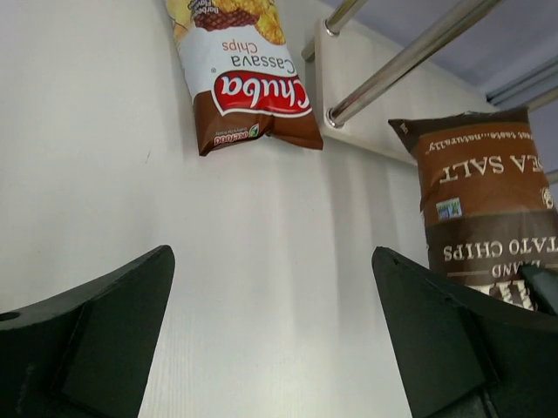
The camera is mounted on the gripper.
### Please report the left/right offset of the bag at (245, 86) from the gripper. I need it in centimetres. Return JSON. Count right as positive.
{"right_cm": -3.9}

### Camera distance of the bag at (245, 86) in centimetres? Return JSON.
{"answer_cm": 38.4}

